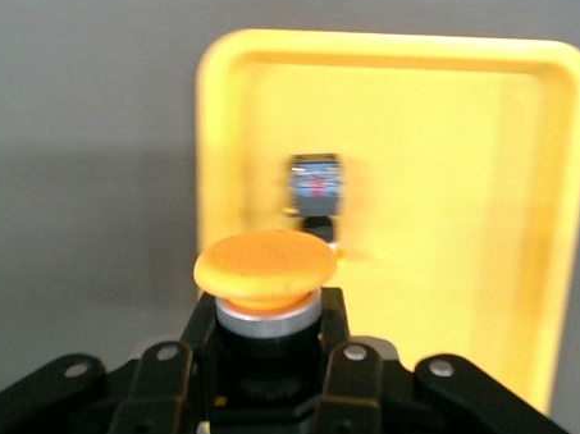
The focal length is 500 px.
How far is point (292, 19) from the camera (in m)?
0.35
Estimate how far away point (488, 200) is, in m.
0.37
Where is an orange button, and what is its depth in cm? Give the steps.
Pixel: (268, 270)
Edges: (193, 271), (334, 271)
Apparent size = 334 - 193 = 141 px
Real size ~ 3.8 cm
Distance = focal length * real size / apparent size = 500 * 3.8 / 141 = 13.5 cm
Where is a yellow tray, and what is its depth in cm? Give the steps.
Pixel: (461, 136)
Edges: (199, 169), (576, 230)
Apparent size = sqrt((576 - 199)**2 + (230 - 169)**2) = 382 px
Real size ~ 26.8 cm
Distance = focal length * real size / apparent size = 500 * 26.8 / 382 = 35.1 cm
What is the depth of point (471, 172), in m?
0.37
